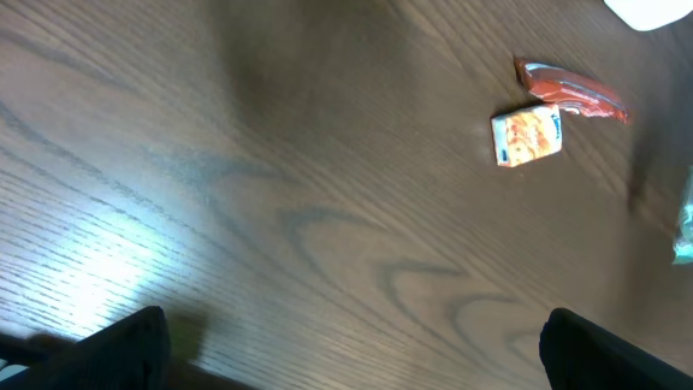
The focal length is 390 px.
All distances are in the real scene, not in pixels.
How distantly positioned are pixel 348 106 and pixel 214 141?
0.122 meters

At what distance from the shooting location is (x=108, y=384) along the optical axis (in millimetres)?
75

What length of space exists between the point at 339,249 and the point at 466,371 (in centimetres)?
22.3

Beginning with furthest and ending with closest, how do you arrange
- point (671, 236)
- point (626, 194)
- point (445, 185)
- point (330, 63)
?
point (671, 236)
point (626, 194)
point (445, 185)
point (330, 63)

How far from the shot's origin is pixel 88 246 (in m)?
0.301

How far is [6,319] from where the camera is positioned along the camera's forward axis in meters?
0.289

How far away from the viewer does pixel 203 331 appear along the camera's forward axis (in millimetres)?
340

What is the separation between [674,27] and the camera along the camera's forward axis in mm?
504

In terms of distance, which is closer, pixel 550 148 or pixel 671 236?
pixel 550 148

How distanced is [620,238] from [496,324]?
0.732 ft

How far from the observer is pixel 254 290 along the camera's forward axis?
0.351 meters

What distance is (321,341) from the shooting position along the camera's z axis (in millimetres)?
380

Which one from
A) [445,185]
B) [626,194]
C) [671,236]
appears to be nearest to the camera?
[445,185]

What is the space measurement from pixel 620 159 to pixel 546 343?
1.694 feet

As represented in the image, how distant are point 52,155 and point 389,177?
0.275m

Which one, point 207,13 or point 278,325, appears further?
point 278,325

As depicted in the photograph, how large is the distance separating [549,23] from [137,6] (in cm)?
41.2

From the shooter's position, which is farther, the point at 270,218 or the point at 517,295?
the point at 517,295

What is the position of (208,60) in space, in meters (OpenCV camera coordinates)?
(-0.111, -0.108, 0.314)

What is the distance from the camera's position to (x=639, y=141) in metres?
0.507

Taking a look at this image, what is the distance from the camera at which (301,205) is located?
35.6 cm

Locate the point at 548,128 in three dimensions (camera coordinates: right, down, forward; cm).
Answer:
(21.3, -7.0, 40.6)

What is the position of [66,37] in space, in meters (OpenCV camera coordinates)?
(-0.200, -0.113, 0.280)
